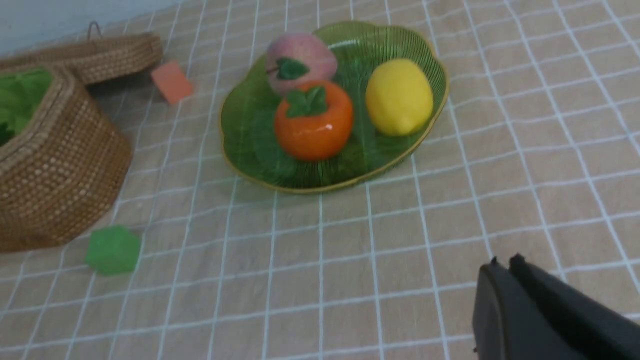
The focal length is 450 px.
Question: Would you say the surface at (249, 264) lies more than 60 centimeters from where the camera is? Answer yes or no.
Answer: no

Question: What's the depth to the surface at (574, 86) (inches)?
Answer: 18.1 inches

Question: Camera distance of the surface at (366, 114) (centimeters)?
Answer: 51.0 centimeters

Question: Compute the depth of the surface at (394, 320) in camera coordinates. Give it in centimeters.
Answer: 36.3 centimeters

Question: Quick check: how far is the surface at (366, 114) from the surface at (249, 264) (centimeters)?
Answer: 21.1 centimeters

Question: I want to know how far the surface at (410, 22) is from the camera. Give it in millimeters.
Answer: 593 millimeters

